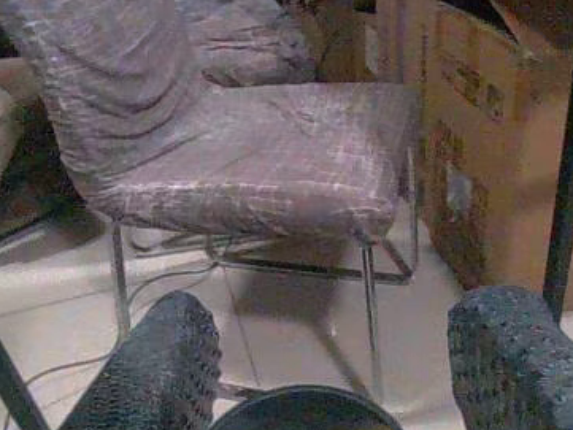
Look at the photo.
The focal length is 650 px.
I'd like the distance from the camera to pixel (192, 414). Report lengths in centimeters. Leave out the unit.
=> 7.5
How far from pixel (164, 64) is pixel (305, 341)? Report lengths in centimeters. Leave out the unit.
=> 54.2
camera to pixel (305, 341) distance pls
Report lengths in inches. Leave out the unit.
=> 46.4
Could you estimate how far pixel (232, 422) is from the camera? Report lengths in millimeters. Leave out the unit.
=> 757
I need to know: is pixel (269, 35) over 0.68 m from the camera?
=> yes
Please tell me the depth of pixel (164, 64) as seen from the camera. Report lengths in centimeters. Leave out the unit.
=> 106.7
